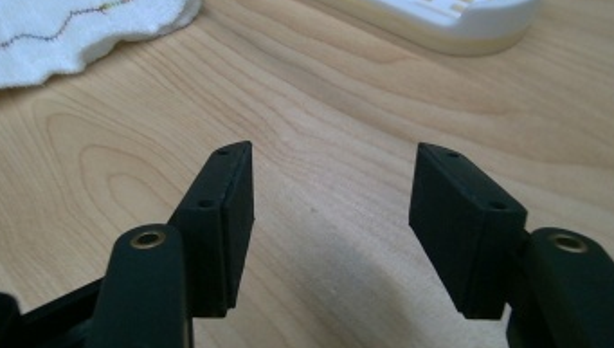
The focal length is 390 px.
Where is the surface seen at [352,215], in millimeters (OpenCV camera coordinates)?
(16, 14, 138)

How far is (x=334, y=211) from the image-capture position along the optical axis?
0.457 ft

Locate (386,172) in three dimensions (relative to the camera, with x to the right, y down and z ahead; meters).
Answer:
(0.030, -0.001, 0.147)

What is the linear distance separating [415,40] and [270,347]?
0.480 ft

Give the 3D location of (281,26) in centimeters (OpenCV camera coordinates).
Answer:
(-1.3, -7.6, 19.9)

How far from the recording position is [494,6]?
15.8cm

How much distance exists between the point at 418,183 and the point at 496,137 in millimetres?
74

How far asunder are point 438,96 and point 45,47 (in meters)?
0.189

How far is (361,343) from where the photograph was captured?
0.115 m

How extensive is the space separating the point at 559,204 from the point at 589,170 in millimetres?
21

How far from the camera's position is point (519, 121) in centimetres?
15.7

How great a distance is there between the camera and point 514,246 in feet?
0.233

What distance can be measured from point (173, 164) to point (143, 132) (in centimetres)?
2.4

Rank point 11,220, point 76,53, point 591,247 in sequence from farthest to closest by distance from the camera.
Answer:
point 76,53 > point 11,220 > point 591,247

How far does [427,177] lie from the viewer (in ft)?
0.303

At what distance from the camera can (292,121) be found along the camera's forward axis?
0.535 ft

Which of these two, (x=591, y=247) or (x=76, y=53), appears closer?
(x=591, y=247)

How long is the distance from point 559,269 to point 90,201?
14.8 cm

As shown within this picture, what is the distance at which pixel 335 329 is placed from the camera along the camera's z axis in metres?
0.118

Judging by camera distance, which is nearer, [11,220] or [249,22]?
[11,220]

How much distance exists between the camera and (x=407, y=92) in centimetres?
16.9

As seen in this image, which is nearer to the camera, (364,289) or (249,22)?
(364,289)

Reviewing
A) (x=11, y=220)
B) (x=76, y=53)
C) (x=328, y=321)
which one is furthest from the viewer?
(x=76, y=53)
